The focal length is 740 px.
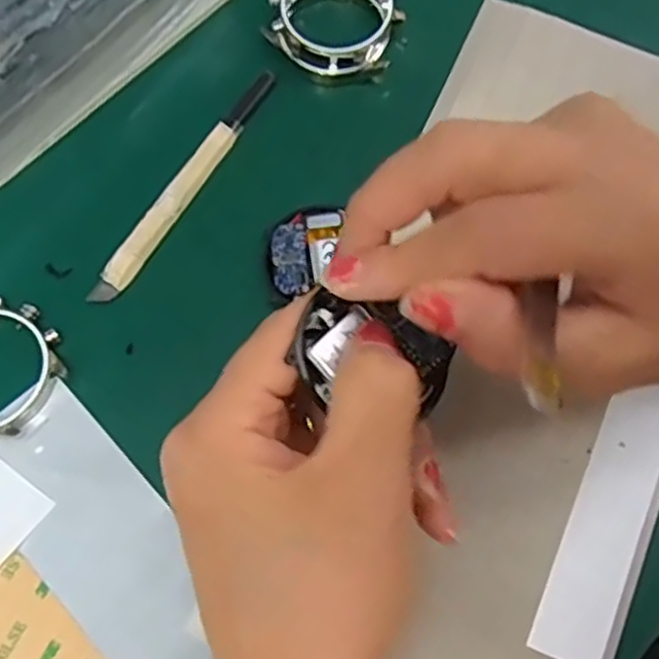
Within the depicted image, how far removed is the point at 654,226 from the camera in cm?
15.9

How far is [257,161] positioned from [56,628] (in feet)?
0.591

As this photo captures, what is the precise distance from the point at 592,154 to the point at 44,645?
0.218 m

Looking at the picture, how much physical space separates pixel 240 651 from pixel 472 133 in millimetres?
132

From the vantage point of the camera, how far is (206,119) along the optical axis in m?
0.301

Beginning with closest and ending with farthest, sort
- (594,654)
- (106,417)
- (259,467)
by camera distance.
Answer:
1. (259,467)
2. (594,654)
3. (106,417)

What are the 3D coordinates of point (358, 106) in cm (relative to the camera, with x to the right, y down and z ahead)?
(1.2, -9.0, 30.3)

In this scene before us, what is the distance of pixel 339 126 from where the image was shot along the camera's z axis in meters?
0.299

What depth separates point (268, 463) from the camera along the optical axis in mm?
169

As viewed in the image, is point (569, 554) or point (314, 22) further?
point (314, 22)

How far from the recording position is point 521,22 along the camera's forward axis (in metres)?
0.315

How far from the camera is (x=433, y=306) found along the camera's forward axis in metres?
0.171

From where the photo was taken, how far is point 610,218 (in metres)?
0.160

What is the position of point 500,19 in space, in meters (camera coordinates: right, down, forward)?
(0.073, -0.132, 0.317)

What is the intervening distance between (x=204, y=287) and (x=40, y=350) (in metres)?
0.061

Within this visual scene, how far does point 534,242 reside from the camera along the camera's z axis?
16.5 cm

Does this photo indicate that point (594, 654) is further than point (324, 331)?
Yes

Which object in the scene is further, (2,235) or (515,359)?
(2,235)

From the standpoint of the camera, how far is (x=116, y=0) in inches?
12.03

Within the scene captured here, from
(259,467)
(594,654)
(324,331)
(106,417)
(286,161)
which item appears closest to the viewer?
(259,467)

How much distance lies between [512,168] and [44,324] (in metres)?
0.177

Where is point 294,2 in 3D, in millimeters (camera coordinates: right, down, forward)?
(-14, -136, 316)
